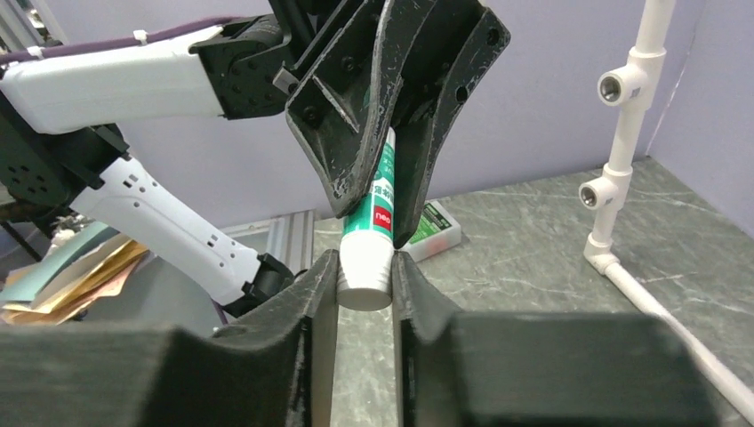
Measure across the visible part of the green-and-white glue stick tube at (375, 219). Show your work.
Actual size ≈ 1.8 cm
Endpoints: (345, 218), (392, 220)
Apparent size = √((392 − 345)² + (220 − 218)²) = 47 px
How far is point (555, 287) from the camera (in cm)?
58.2
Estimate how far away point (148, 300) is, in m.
0.678
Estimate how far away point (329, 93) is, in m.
0.177
